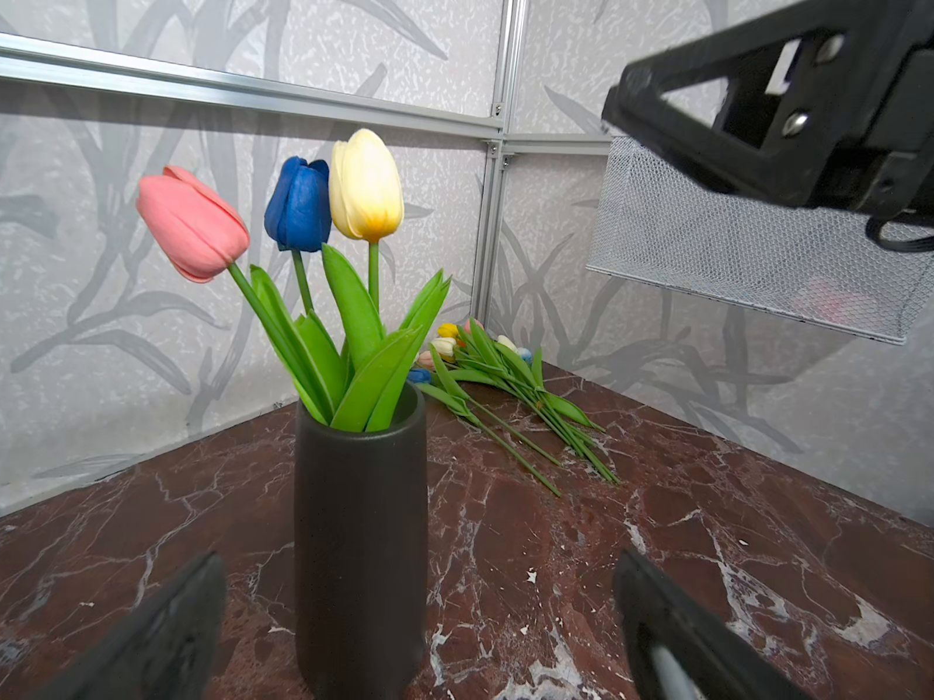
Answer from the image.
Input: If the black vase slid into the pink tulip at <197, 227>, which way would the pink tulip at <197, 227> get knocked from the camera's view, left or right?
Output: Left.
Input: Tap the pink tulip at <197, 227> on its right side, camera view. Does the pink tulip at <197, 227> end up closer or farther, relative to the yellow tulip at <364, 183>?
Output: Farther.
